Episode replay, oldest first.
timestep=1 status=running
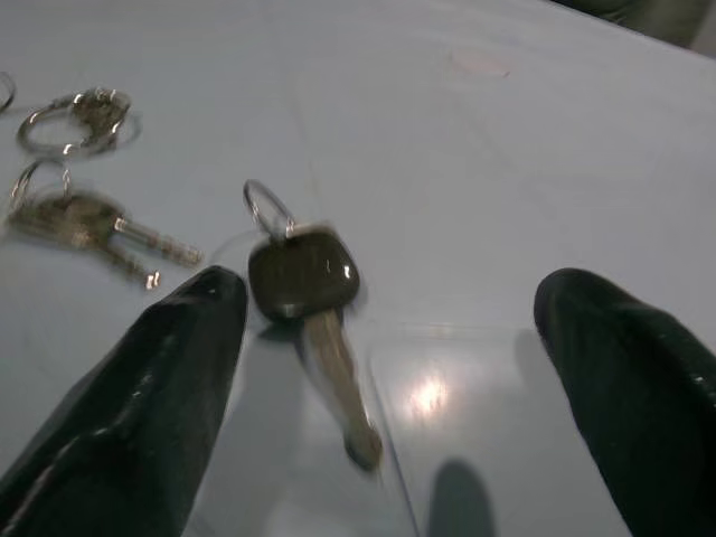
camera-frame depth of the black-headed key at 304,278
13.2 centimeters
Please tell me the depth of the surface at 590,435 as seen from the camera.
8.2 centimeters
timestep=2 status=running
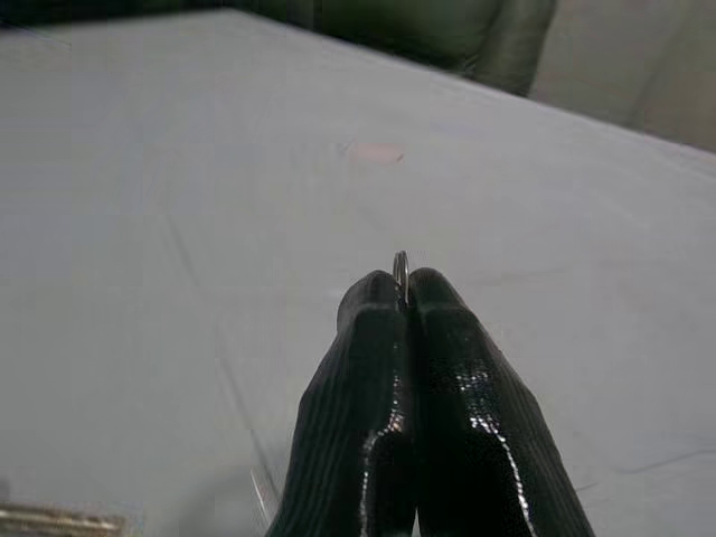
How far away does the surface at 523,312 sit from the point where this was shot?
20.7 centimeters
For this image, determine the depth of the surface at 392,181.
29.8 centimeters
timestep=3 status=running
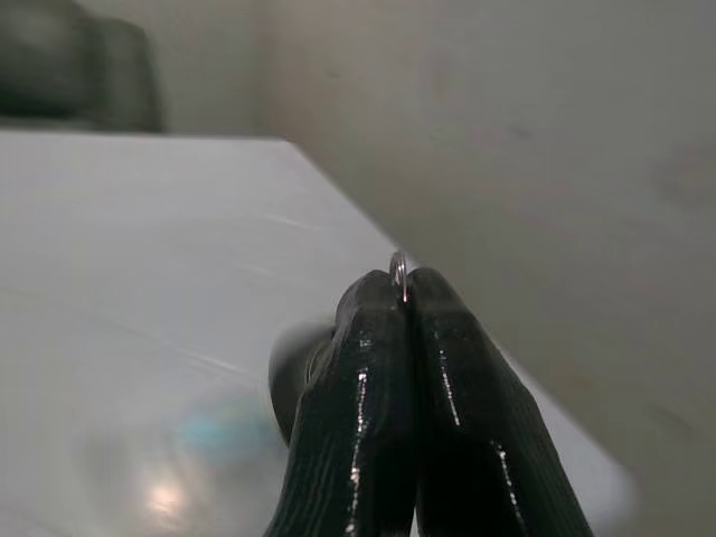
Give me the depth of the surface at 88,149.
83.1 centimeters
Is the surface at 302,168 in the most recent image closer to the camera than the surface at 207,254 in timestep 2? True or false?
false
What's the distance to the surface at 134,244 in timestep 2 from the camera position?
19.0 centimeters
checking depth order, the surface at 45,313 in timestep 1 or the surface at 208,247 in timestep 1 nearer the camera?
the surface at 45,313 in timestep 1
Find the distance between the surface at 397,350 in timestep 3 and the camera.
6.7 centimeters
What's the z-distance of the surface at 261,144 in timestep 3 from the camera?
86.0 centimeters
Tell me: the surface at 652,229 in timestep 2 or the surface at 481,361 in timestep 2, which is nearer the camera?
the surface at 481,361 in timestep 2
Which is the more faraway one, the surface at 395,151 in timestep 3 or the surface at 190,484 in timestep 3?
the surface at 395,151 in timestep 3
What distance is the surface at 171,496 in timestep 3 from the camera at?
20.3 centimeters
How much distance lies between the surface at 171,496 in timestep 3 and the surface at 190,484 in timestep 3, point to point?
0.9 centimeters
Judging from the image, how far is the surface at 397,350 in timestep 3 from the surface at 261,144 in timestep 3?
85.0 centimeters
